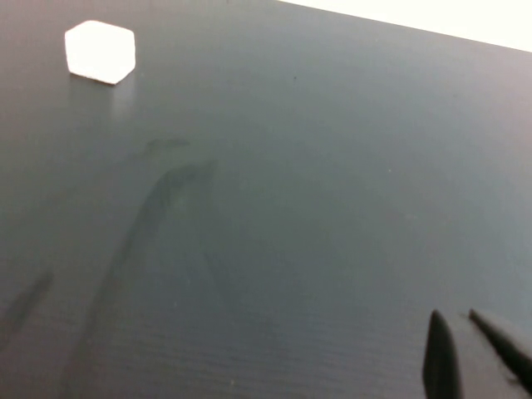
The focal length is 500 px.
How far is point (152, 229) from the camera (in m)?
0.242
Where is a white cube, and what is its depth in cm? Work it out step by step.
Pixel: (100, 49)
Edges: (66, 42), (135, 60)
Size in pixels = sqrt((135 - 66)^2 + (60 - 42)^2) = 71 px
Actual size ≈ 4.5 cm
Depth = focal length * actual size / size in pixels = 500 * 4.5 / 71 = 31.7 cm
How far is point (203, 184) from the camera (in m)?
0.273
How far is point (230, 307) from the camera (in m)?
0.216
